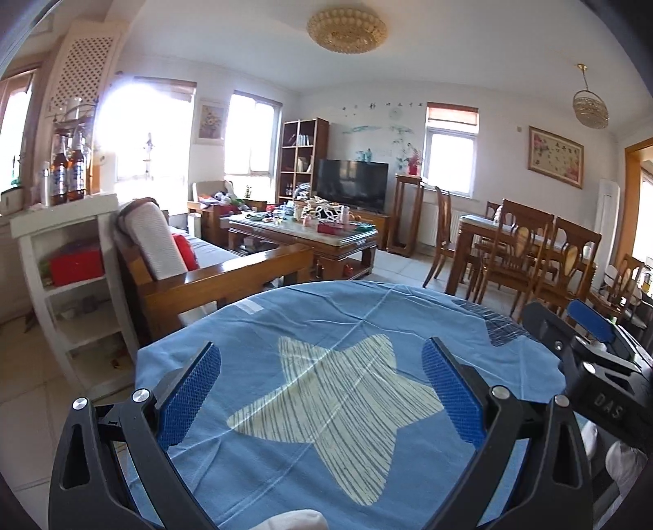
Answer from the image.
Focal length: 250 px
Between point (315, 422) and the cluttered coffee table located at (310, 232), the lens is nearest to point (315, 422).
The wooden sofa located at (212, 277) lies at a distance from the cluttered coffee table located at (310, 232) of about 1.36 m.
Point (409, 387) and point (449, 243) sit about 2.44 m from each other.
